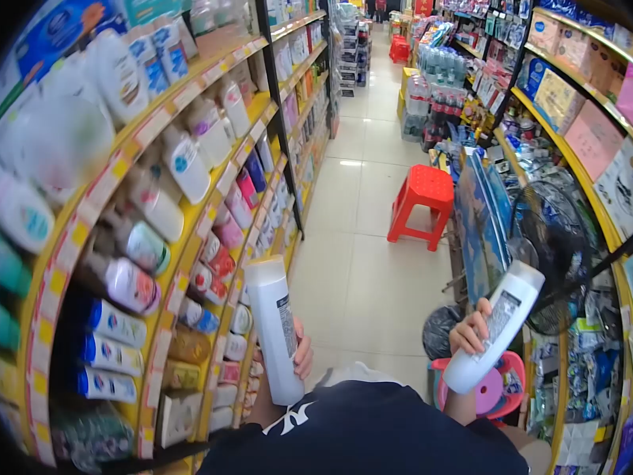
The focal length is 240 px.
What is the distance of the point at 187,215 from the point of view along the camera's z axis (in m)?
0.519

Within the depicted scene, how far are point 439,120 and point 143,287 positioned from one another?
235.9 centimetres

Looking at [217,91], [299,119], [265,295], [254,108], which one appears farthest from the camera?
[299,119]

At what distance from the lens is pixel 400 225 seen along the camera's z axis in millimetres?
1536

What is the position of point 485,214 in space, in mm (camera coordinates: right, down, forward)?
(823, -118, 969)

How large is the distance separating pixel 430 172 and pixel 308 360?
1.386 metres

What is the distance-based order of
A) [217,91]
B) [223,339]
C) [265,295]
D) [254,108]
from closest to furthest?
[265,295]
[217,91]
[223,339]
[254,108]

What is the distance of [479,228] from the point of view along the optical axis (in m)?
1.037

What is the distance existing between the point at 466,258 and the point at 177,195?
1.389 meters

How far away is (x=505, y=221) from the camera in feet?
2.868

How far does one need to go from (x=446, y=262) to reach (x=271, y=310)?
1576 millimetres

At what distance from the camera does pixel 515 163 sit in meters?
1.014

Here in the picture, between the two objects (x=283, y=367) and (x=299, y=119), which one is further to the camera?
(x=299, y=119)

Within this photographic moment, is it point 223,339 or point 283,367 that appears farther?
point 223,339

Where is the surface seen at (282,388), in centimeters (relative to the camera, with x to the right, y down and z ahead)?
(-4.7, 19.7, 27.2)

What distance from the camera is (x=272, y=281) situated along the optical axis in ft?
0.887

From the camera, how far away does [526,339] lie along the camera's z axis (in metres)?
0.731

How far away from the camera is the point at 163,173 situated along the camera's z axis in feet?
1.614

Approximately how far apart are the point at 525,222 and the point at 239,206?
1351 mm

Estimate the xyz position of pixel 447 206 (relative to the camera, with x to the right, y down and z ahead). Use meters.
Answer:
(0.728, -0.177, 1.210)

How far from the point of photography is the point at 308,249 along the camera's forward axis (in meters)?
1.681

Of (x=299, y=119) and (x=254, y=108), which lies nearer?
(x=254, y=108)

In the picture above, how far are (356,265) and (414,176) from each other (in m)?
0.681
